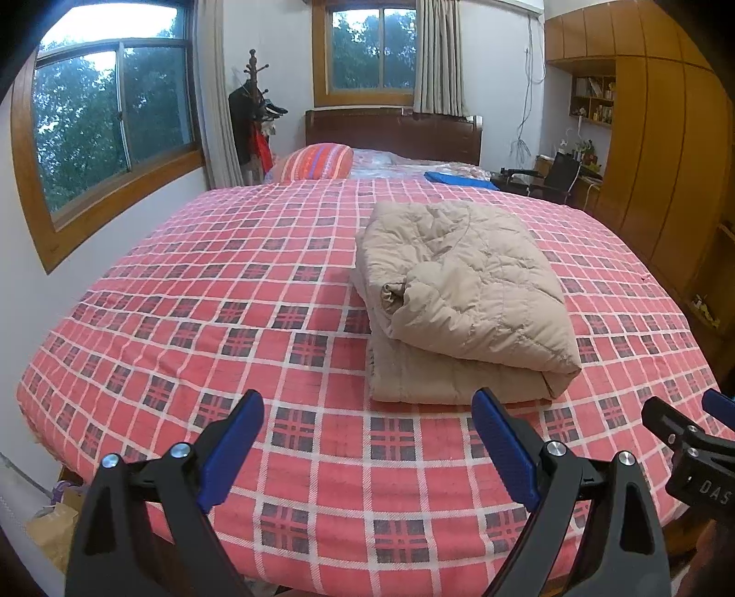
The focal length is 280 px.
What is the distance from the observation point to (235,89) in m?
1.706

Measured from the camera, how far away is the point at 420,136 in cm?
242.6

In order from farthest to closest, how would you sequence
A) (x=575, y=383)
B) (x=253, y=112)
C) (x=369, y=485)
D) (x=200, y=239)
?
(x=253, y=112)
(x=200, y=239)
(x=575, y=383)
(x=369, y=485)

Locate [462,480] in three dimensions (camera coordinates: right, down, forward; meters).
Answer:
(0.086, 0.155, 0.214)

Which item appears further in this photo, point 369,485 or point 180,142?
point 180,142

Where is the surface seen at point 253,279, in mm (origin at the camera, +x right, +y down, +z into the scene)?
(-194, -54, 448)

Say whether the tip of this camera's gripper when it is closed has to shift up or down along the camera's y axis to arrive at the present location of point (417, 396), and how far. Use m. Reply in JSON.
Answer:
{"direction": "down", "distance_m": 0.047}

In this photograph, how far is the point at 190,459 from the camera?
0.061 metres

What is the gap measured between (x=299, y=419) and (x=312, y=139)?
3.044 m

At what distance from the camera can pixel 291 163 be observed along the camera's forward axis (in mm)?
1510

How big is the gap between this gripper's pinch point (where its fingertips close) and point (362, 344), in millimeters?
212

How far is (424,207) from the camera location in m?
0.390

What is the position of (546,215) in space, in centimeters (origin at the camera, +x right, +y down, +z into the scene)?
(53.2, -28.6, 68.2)

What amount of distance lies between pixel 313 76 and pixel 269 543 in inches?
133.42

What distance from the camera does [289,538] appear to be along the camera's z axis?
6.87 inches

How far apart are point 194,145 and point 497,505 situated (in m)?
2.550

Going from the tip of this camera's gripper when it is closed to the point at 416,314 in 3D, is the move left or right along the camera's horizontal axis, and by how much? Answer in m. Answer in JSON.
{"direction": "right", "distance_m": 0.041}

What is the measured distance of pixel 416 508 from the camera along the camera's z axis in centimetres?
19.8

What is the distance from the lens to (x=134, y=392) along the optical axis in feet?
0.881

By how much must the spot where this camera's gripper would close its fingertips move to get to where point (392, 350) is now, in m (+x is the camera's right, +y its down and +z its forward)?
(0.024, 0.004, 0.146)

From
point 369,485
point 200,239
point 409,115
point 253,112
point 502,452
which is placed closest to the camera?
point 502,452

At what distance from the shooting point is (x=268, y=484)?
0.213 m

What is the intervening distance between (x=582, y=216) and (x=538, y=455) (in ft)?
3.442

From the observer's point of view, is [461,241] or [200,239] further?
[200,239]

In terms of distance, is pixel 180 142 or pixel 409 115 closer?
pixel 180 142

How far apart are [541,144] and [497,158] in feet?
1.930

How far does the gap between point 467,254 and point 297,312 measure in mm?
238
